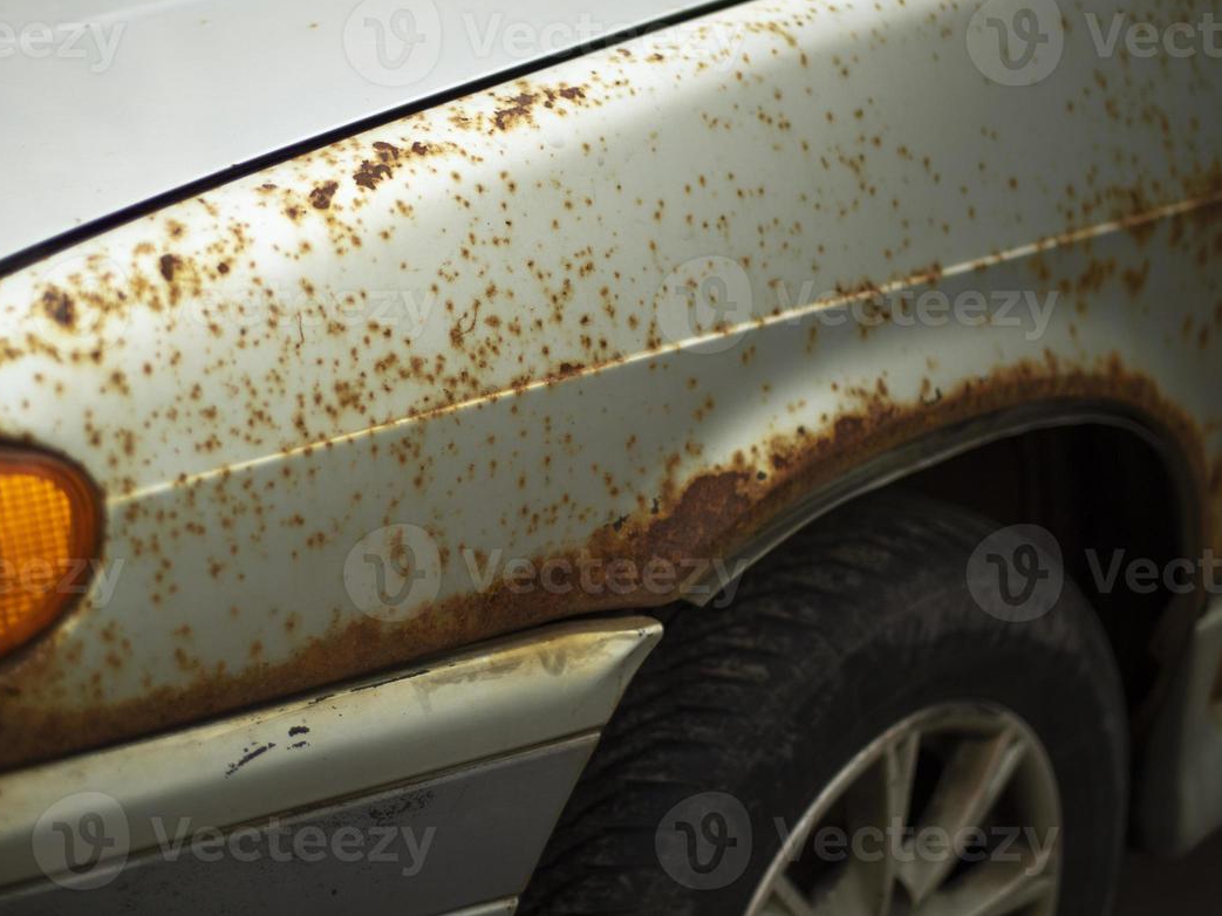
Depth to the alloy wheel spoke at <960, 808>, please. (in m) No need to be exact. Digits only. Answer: 1.7
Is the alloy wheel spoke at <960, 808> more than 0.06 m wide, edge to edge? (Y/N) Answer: N
